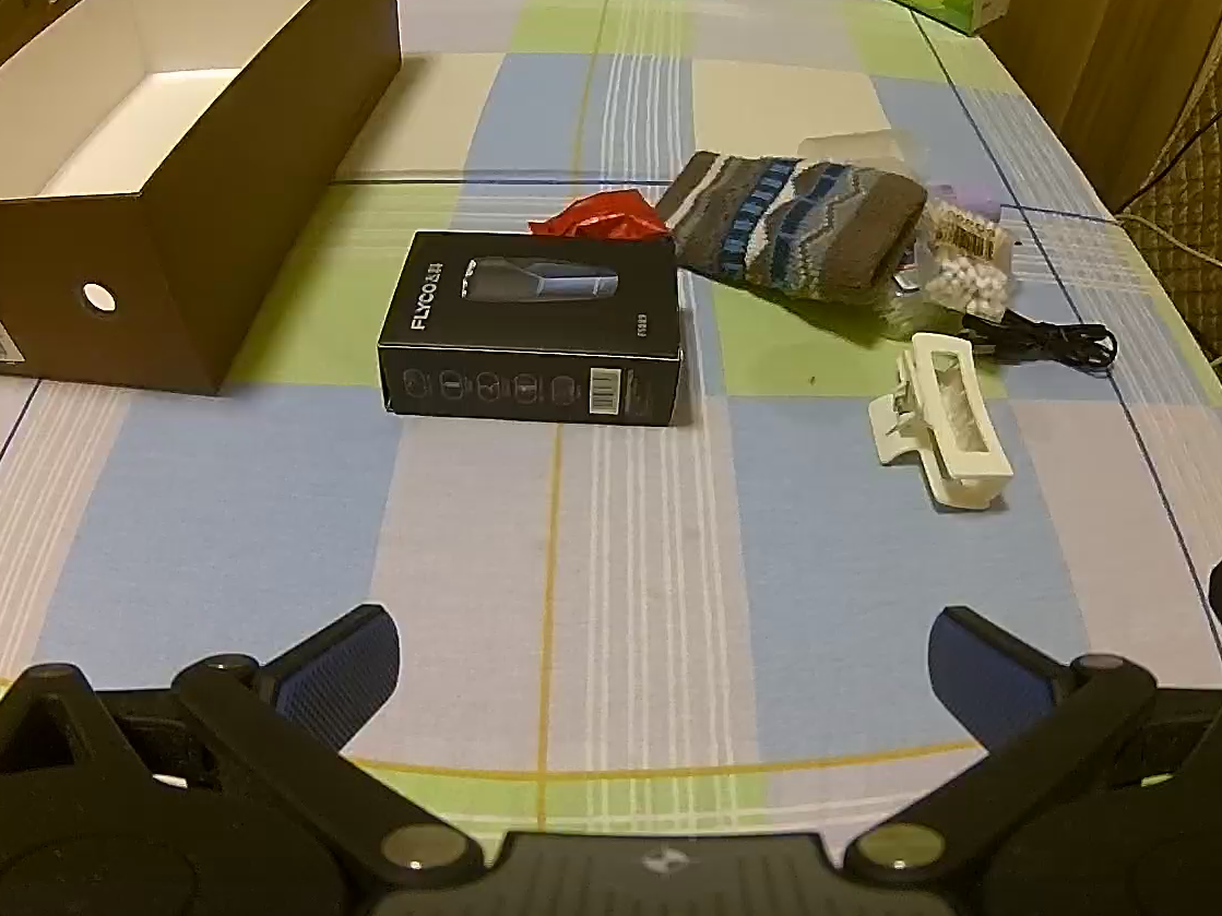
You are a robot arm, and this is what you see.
Knock the empty brown shoebox into the patterned knit sock @ (x=795, y=228): which way does the patterned knit sock @ (x=795, y=228) go on camera, right or left?
Answer: right
Looking at the front of a transparency of this image, is the empty brown shoebox on the left or right of the patterned knit sock @ (x=795, y=228)?
Answer: left
